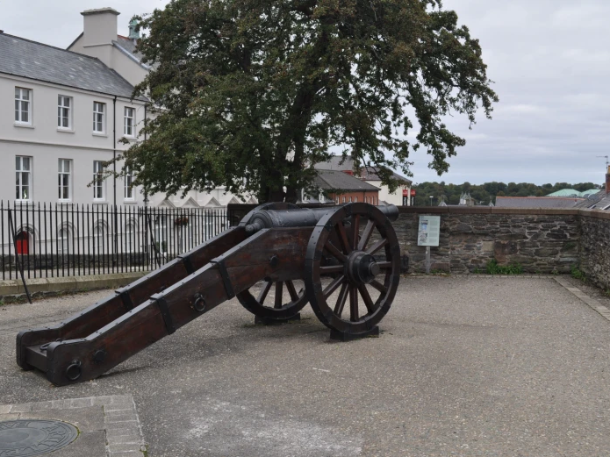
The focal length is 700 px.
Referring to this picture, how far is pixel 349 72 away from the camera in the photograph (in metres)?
14.1

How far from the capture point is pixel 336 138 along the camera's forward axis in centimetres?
1493

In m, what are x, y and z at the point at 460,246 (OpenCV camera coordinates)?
(3.49, 0.41, 15.85)

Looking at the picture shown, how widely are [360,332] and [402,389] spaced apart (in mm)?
2061

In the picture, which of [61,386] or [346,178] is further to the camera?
[346,178]

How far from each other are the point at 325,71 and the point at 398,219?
425cm

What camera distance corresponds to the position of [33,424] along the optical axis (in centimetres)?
501

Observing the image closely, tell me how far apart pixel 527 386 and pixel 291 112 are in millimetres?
9610

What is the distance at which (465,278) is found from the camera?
15102mm

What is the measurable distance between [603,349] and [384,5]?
8.55m

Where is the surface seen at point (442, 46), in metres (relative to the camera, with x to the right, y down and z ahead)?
(2.91, -3.85, 14.89)

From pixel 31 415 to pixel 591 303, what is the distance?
9.14 metres

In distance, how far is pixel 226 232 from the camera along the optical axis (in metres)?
8.18

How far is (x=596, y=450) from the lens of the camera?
4701 millimetres

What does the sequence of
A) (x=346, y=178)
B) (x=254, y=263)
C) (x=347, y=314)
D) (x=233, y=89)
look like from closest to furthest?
(x=254, y=263), (x=347, y=314), (x=233, y=89), (x=346, y=178)

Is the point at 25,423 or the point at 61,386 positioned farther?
the point at 61,386

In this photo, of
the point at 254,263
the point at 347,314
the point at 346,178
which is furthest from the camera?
the point at 346,178

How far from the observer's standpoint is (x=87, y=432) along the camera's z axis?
477 centimetres

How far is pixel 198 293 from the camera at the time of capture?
689 centimetres

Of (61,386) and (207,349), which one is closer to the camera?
(61,386)

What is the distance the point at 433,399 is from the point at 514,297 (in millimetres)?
6949

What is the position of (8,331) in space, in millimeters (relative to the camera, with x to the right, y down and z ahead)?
(-3707, 1283, 8779)

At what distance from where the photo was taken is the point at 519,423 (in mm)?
5234
